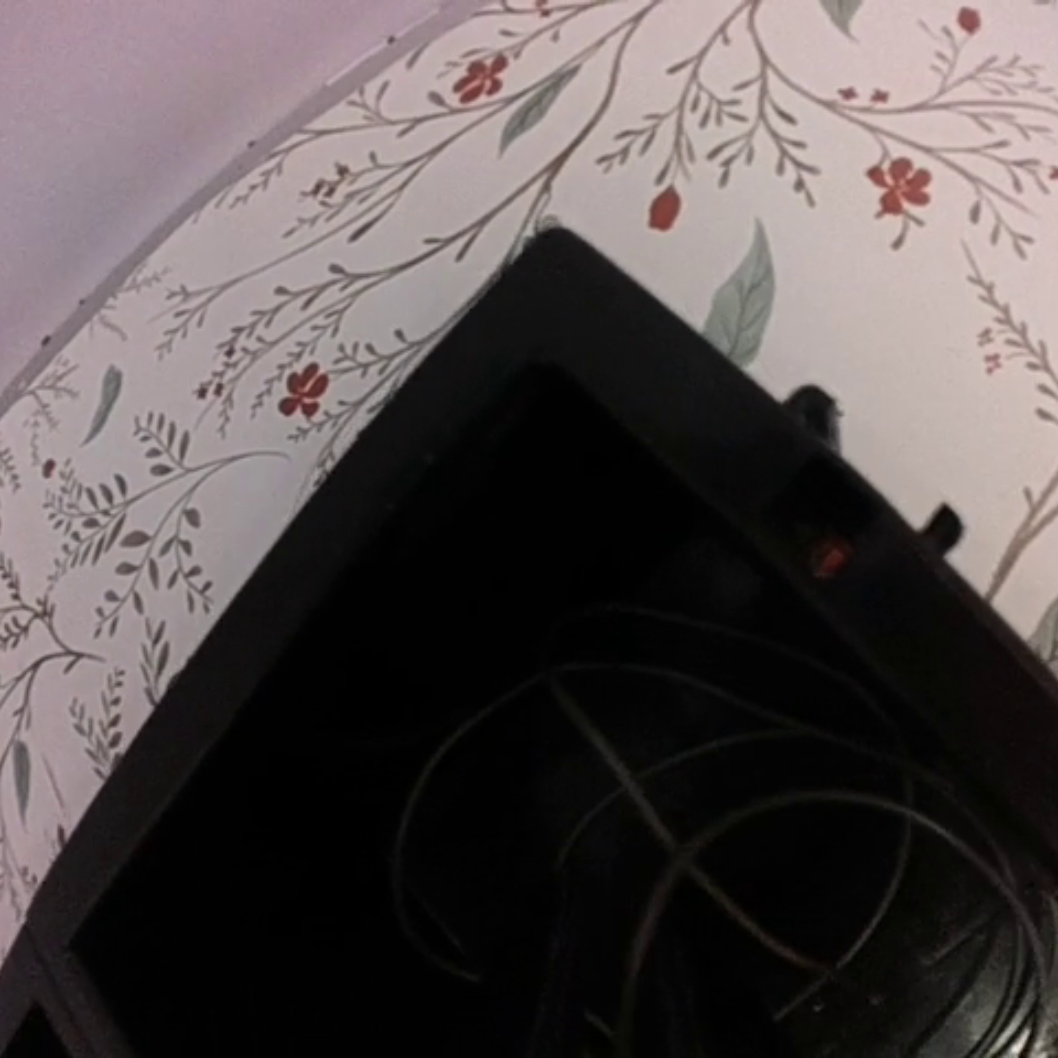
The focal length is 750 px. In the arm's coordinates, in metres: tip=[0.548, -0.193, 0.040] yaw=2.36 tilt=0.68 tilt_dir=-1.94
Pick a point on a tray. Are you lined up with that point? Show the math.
Tray: pixel (576, 309)
Spot straight below the gripper: (672, 841)
Gap right in the image ≈ 0.012 m, ignoring height (the point only appears left of the landing spot because of the viewpoint)
Gap up in the image ≈ 0.062 m
Image right, in the arm's axes = (cos(yaw), sin(yaw)) = (cos(2.36), sin(2.36)) = (-0.710, 0.704)
Image up, in the arm's axes = (-sin(yaw), cos(yaw)) = (-0.704, -0.710)
Move = gap right × image right + gap up × image up = 0.012 × (-0.710, 0.704) + 0.062 × (-0.704, -0.710) = (-0.052, -0.036) m
Goal = tip + move = (0.548, -0.193) + (-0.052, -0.036) = (0.496, -0.229) m
Length of the move = √((-0.052)² + (-0.036)²) = 0.063 m
Lined up (within 0.02 m)? 0.063 ≥ 0.02, so no
